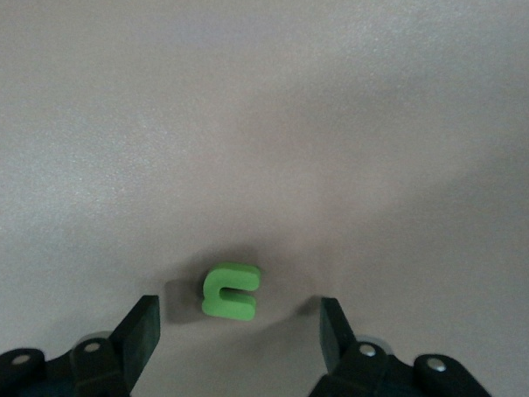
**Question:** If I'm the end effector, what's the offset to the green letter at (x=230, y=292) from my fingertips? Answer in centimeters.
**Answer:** 0.3 centimetres to the left, 1.7 centimetres up, 0.9 centimetres back

